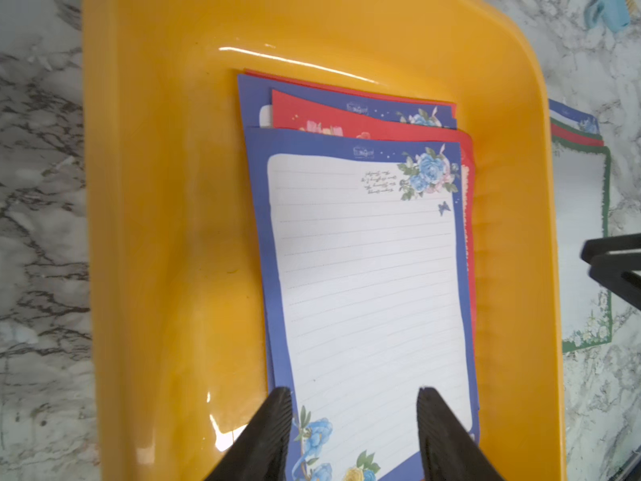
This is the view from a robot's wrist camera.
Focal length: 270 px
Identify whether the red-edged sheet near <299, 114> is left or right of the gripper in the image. left
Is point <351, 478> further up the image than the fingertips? no
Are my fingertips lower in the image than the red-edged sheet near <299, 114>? yes
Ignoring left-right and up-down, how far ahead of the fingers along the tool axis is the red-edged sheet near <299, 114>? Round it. 12 centimetres
